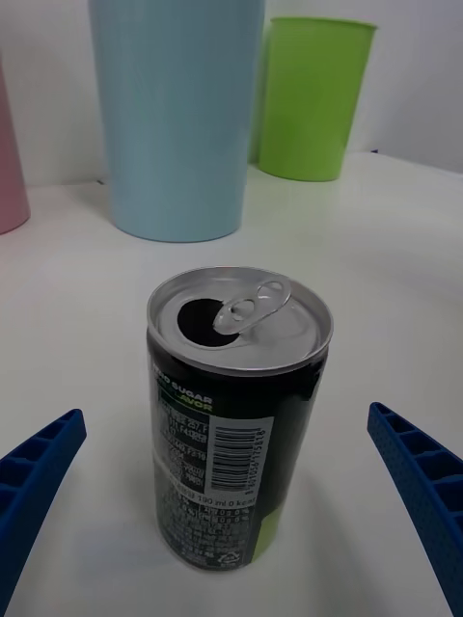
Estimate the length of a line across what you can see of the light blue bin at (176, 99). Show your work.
Real size ≈ 13.9 cm
Edge pixels: (103, 120), (249, 120)
Size in the image = 249 − 103 = 146 px
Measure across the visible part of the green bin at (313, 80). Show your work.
Real size ≈ 14.5 cm
Edge pixels: (266, 94), (355, 103)
Size in the image = √((355 − 266)² + (103 − 94)²) = 89 px
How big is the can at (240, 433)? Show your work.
Real size ≈ 11.1 cm
Edge pixels: (240, 267), (240, 566)
Size in the image = 566 − 267 = 299 px
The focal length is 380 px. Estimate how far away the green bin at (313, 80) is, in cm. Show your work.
Distance = focal length × real size / size in the image = 380 × 14.5 / 89 = 61.9 cm
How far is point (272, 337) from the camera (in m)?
0.102
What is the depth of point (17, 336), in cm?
25.3
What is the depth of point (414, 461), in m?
0.111
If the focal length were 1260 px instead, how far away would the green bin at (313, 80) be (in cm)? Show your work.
Distance = focal length × real size / size in the image = 1260 × 14.5 / 89 = 205.3 cm
